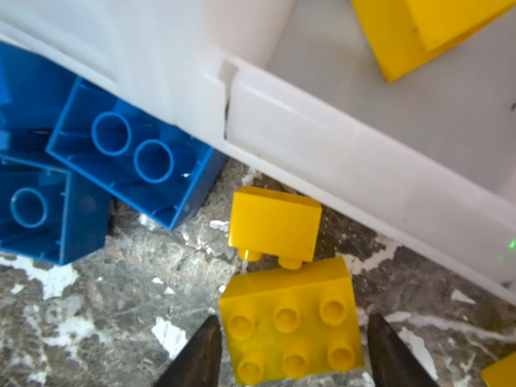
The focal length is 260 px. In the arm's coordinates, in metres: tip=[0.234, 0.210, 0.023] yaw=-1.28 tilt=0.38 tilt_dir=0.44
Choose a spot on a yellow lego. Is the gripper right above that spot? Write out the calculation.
Yellow lego: pixel (288, 312)
Where the gripper would land: (289, 329)
Error right in the picture: about 0.001 m
Error up in the picture: about 0.009 m
Picture right, in the arm's axes = (cos(yaw), sin(yaw)) = (cos(-1.28), sin(-1.28)) = (0.287, -0.958)
Picture up, in the arm's axes = (-sin(yaw), cos(yaw)) = (0.958, 0.287)
Move = error right * picture right + error up * picture up = 0.001 * (0.287, -0.958) + 0.009 * (0.958, 0.287) = (0.009, 0.002) m
Target = tip + move = (0.234, 0.210) + (0.009, 0.002) = (0.243, 0.212) m
Distance to move = sqrt(0.009^2 + 0.002^2) = 0.009 m
Lined up (within 0.02 m)? 0.009 < 0.02, so yes
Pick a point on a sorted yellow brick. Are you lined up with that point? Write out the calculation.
Sorted yellow brick: pixel (424, 1)
Where the gripper would land: (289, 329)
Error right in the picture: about 0.035 m
Error up in the picture: about 0.094 m
Picture right, in the arm's axes = (cos(yaw), sin(yaw)) = (cos(-1.28), sin(-1.28)) = (0.287, -0.958)
Picture up, in the arm's axes = (-sin(yaw), cos(yaw)) = (0.958, 0.287)
Move = error right * picture right + error up * picture up = 0.035 * (0.287, -0.958) + 0.094 * (0.958, 0.287) = (0.100, -0.007) m
Target = tip + move = (0.234, 0.210) + (0.100, -0.007) = (0.334, 0.203) m
Distance to move = sqrt(0.100^2 + (-0.007)^2) = 0.100 m
Lined up (within 0.02 m)? 0.100 >= 0.02, so no
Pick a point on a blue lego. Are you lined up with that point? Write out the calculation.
Blue lego: pixel (155, 167)
Where the gripper would land: (289, 329)
Error right in the picture: about -0.045 m
Error up in the picture: about 0.056 m
Picture right, in the arm's axes = (cos(yaw), sin(yaw)) = (cos(-1.28), sin(-1.28)) = (0.287, -0.958)
Picture up, in the arm's axes = (-sin(yaw), cos(yaw)) = (0.958, 0.287)
Move = error right * picture right + error up * picture up = -0.045 * (0.287, -0.958) + 0.056 * (0.958, 0.287) = (0.041, 0.059) m
Target = tip + move = (0.234, 0.210) + (0.041, 0.059) = (0.275, 0.269) m
Distance to move = sqrt(0.041^2 + 0.059^2) = 0.072 m
Lined up (within 0.02 m)? 0.072 >= 0.02, so no
